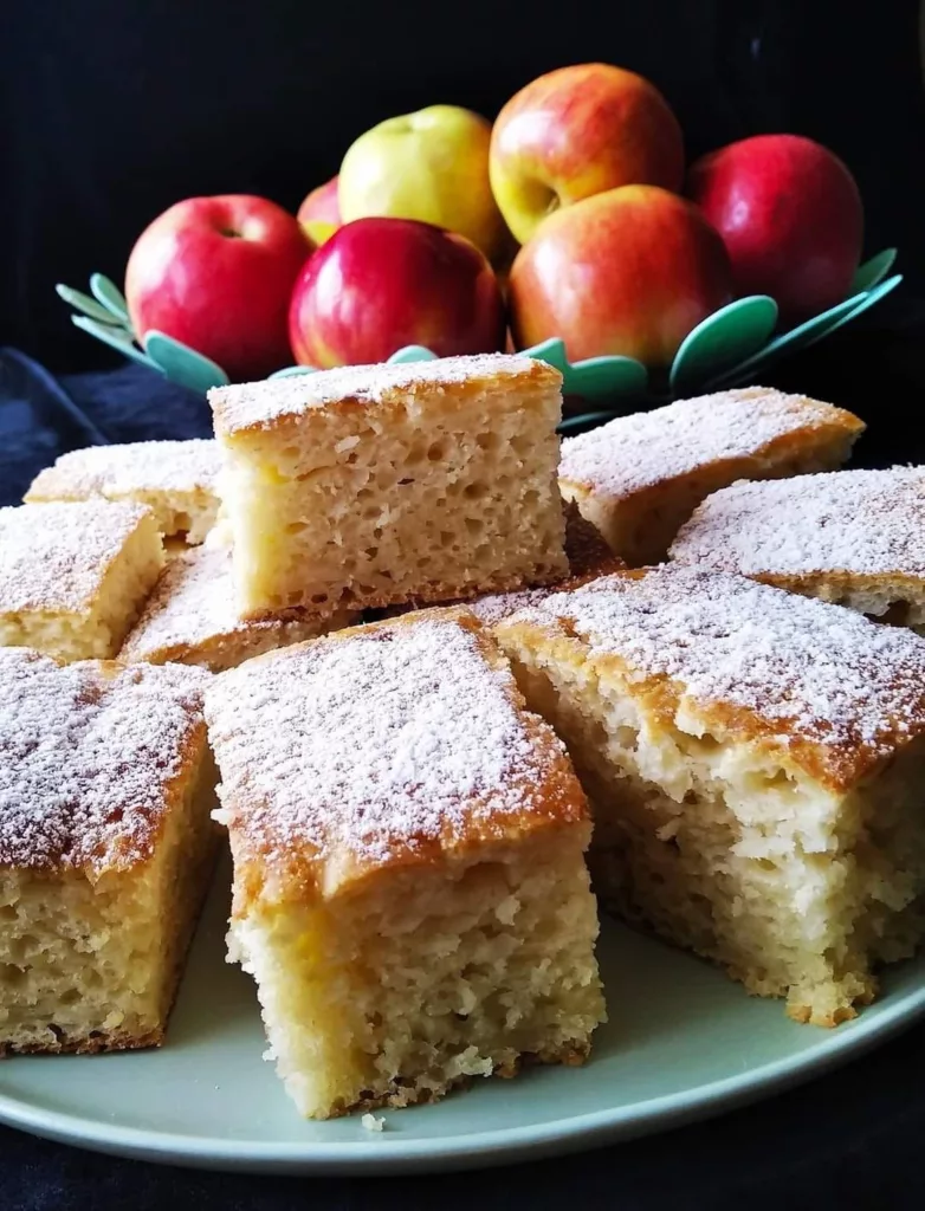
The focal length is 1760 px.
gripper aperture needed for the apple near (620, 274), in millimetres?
71 millimetres
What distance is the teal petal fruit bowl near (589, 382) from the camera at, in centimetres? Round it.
55 centimetres
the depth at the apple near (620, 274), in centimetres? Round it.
56 centimetres
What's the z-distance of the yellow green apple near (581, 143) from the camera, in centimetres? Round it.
59 centimetres
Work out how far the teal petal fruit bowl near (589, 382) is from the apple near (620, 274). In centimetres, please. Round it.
4 centimetres
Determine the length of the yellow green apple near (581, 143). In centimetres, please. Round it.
6 centimetres
